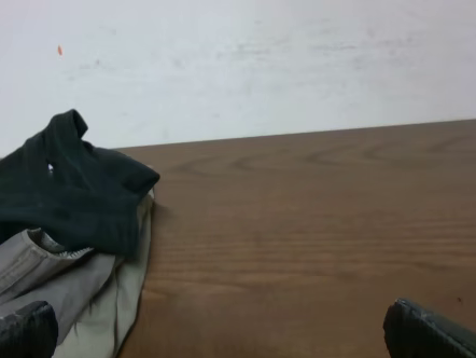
**Question:** Estimate how much forward motion is left before the fingertips draw level with the fabric at (67, 189). In centimeters, please. Leave out the unit.
**Answer:** 19.9

**Question:** Which way must you shift to be aligned with the fabric at (67, 189): left or right?
**Answer:** left

